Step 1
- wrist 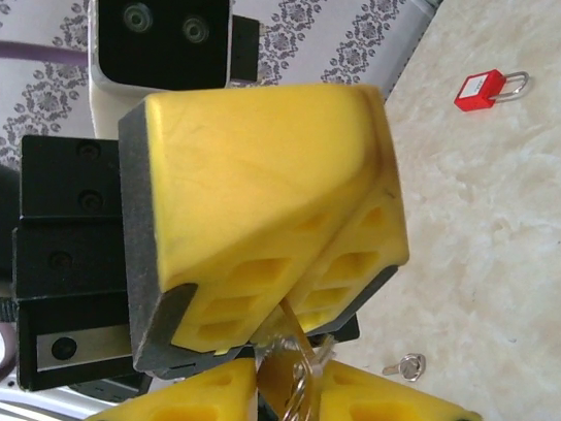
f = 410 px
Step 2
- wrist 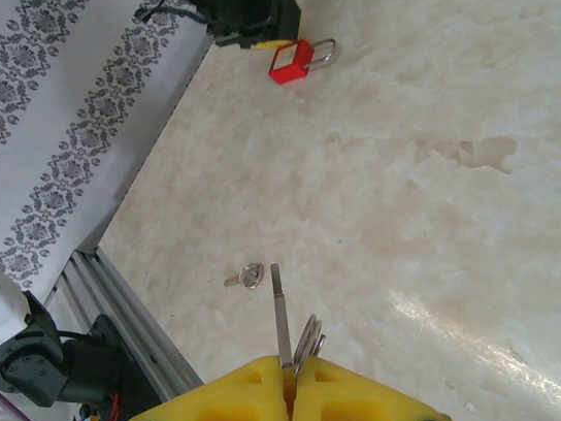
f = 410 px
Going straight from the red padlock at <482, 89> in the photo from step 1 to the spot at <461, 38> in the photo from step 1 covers 18.4 cm.
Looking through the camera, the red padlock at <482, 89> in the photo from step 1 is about 46.0 cm away.
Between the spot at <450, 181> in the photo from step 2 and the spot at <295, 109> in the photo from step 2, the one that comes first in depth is the spot at <450, 181> in the photo from step 2.
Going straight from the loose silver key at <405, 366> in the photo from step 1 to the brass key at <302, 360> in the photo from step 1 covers 34.1 cm.
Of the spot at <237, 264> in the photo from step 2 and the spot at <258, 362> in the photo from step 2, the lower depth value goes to the spot at <258, 362> in the photo from step 2.
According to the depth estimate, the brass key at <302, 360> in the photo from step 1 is 7.7 cm from the camera.
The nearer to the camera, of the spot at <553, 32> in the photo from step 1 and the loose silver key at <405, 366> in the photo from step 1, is the loose silver key at <405, 366> in the photo from step 1.
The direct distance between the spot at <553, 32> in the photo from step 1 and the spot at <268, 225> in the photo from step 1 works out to 51.7 cm.
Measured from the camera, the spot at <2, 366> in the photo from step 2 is 36.6 cm away.
